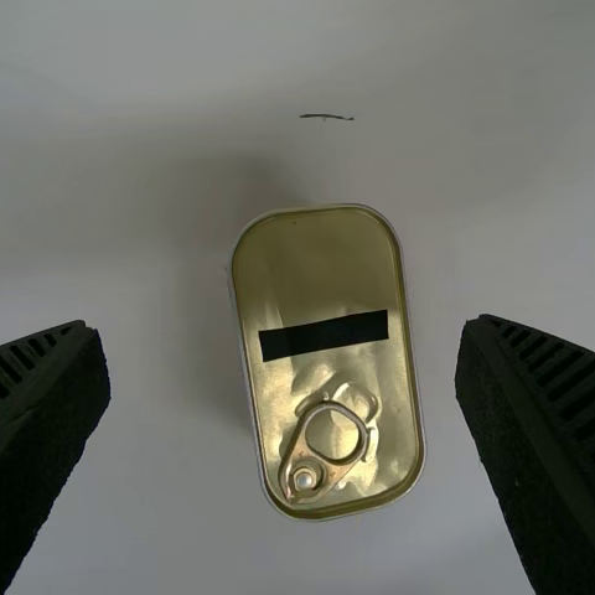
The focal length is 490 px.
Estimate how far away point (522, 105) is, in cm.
21.9
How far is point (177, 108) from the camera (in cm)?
18.6
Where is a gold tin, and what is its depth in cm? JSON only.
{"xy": [317, 278], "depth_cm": 14.7}
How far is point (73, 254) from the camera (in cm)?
18.0
